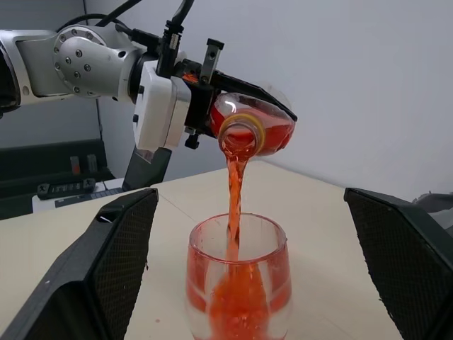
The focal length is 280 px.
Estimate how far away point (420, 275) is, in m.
0.064
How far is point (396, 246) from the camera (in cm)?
7.2
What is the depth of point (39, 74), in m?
0.243
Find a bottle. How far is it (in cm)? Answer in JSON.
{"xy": [250, 127], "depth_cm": 19.9}
